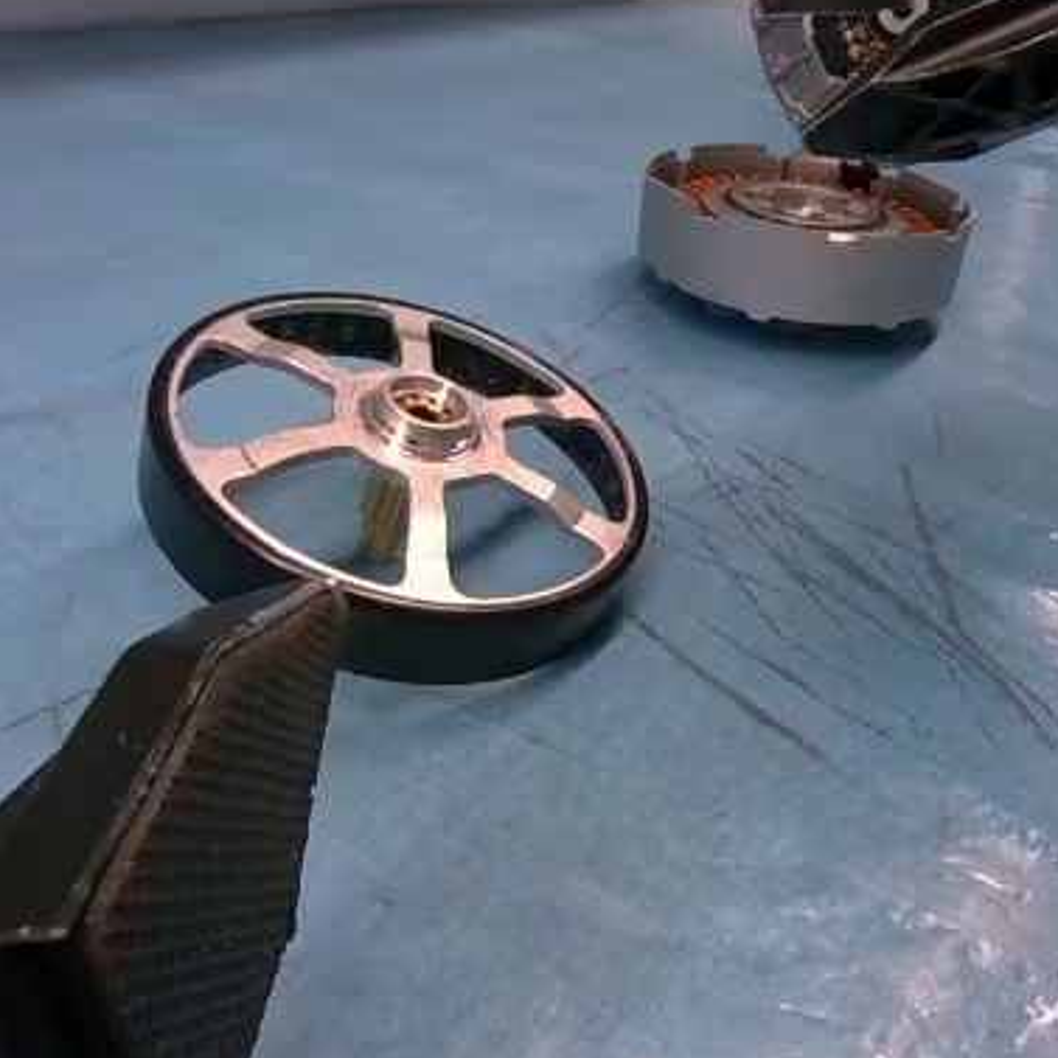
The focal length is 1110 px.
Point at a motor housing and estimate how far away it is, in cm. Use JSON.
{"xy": [806, 234], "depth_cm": 27.9}
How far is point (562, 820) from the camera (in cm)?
14.9
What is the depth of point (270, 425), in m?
0.231
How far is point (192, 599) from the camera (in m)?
0.181
